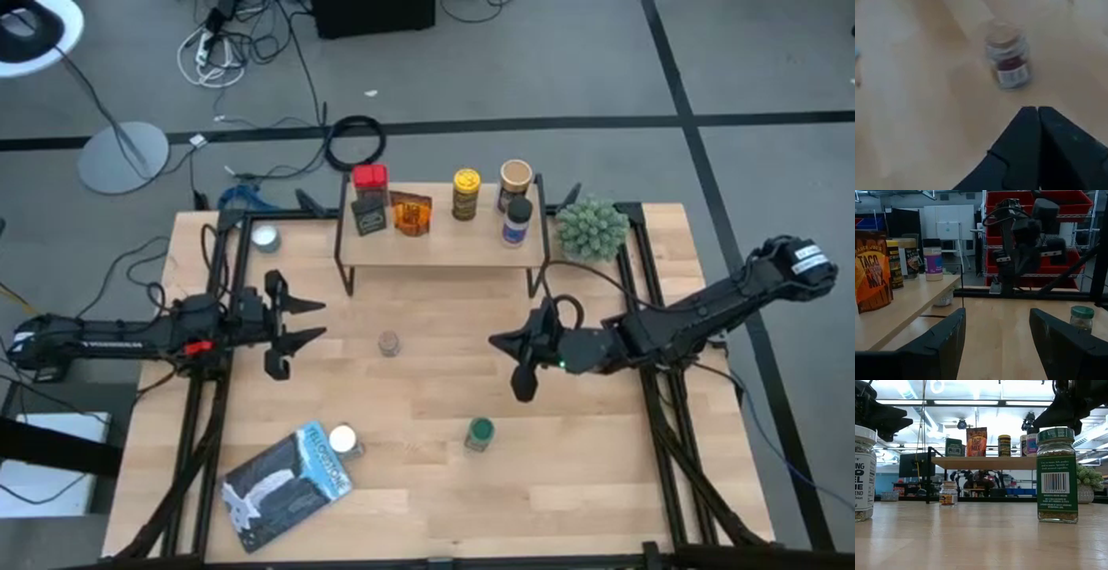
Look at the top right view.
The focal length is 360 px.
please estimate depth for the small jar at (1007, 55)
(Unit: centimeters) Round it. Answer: 33 centimeters
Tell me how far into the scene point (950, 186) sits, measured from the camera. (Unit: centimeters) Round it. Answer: 31 centimeters
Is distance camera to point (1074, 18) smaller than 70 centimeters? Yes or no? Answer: yes
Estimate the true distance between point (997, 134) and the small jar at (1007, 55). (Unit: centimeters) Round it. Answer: 7 centimeters
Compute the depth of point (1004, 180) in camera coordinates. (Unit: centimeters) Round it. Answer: 6 centimeters
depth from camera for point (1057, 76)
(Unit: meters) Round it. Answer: 0.36 meters
